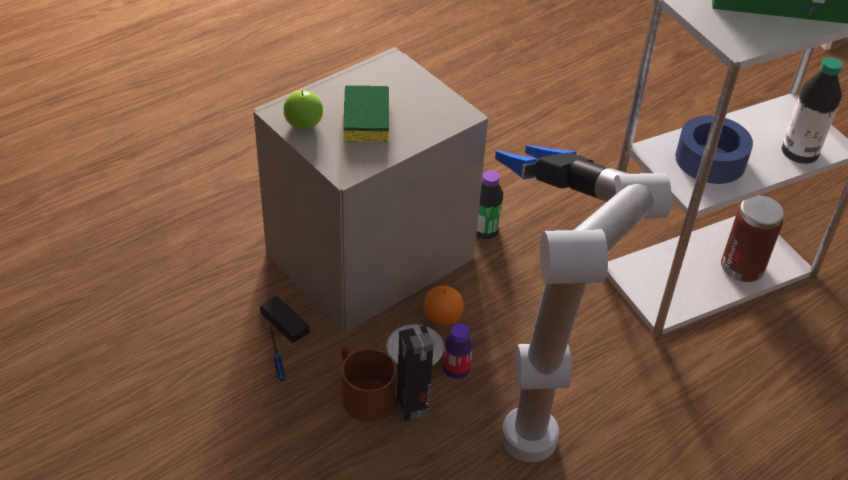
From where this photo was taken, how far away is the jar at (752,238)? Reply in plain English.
The depth is 1.93 meters.
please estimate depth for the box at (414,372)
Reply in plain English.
1.70 meters or so.
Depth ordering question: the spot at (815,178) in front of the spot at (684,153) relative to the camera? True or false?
false
